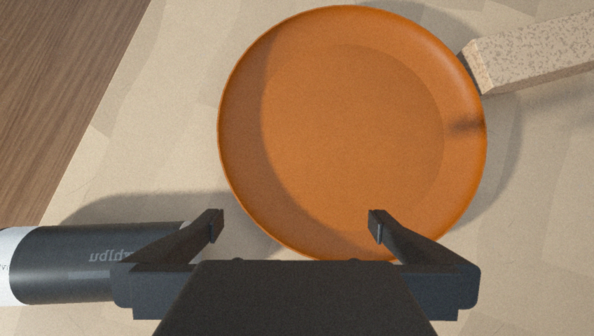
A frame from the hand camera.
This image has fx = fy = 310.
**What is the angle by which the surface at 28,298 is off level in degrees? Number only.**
48

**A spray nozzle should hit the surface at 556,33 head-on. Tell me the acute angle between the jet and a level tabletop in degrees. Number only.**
90

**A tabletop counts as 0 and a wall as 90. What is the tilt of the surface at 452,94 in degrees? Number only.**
29

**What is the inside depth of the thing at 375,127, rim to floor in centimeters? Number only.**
1.9

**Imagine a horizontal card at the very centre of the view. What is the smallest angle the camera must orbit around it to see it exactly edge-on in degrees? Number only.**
80

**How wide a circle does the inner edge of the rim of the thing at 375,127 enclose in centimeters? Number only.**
21.2

